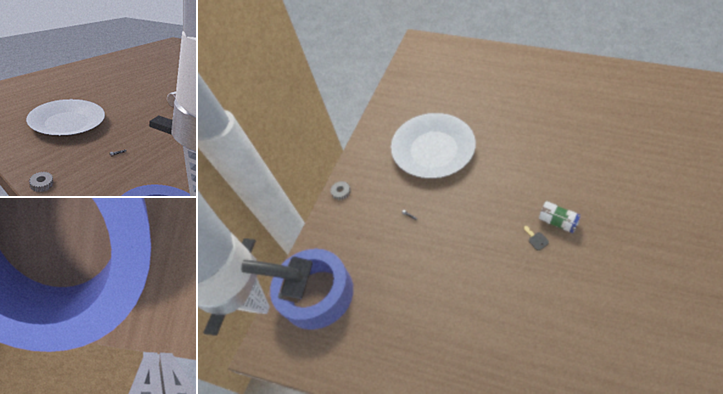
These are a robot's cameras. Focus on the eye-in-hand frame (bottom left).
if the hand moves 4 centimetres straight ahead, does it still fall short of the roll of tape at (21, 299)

yes

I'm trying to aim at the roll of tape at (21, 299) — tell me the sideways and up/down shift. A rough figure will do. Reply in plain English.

The in-plane displacement between the gripper axis and the roll of tape at (21, 299) amounts to 7 centimetres left and 0 centimetres up.

